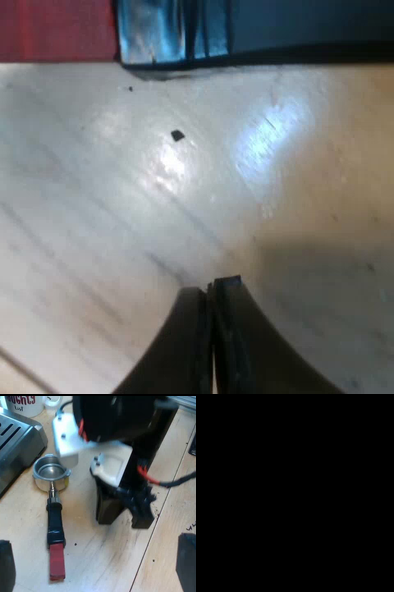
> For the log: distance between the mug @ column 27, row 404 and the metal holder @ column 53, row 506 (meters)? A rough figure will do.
0.24 metres
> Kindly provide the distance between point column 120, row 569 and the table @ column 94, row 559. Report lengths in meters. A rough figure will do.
0.04 metres
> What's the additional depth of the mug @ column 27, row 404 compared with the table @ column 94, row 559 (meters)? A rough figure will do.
0.13 metres
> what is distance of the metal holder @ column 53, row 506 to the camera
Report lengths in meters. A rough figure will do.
0.39 metres
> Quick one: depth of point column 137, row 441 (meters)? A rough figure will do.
0.26 metres
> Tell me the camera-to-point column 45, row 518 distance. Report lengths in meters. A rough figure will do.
0.40 metres
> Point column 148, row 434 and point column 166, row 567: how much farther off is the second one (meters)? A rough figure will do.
0.12 metres
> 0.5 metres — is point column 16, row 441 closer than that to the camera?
Yes
